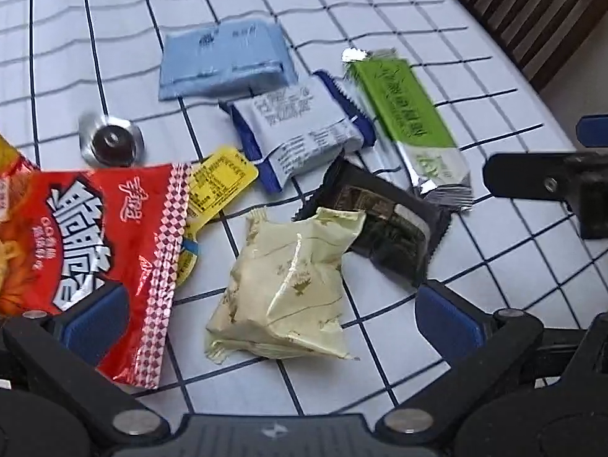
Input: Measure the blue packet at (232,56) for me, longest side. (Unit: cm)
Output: around 8.3 centimeters
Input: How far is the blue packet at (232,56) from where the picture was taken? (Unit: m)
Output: around 0.288 meters
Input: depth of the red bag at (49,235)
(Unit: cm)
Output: around 18.3 centimeters
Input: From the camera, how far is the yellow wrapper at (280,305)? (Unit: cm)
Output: around 17.8 centimeters
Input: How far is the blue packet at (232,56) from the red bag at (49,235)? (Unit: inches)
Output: around 6.4 inches
